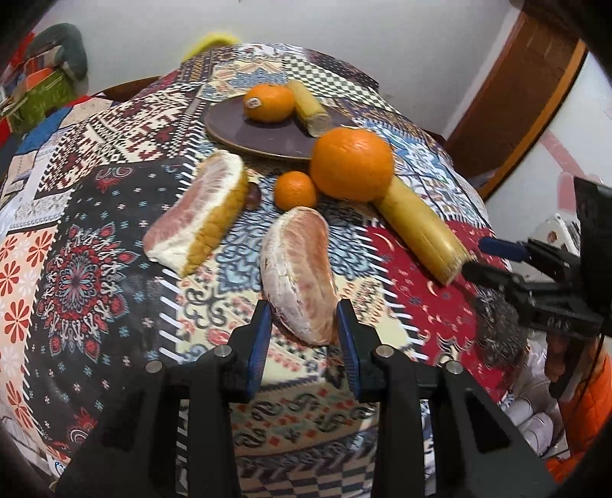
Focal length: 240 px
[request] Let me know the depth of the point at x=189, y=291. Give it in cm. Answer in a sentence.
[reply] The point at x=189, y=291 sits 12cm from the camera.
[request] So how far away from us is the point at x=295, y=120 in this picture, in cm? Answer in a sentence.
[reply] The distance between the lens and the point at x=295, y=120 is 28cm.
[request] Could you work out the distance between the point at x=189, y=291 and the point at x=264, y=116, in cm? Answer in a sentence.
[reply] From the point at x=189, y=291 to the point at x=264, y=116 it is 21cm.
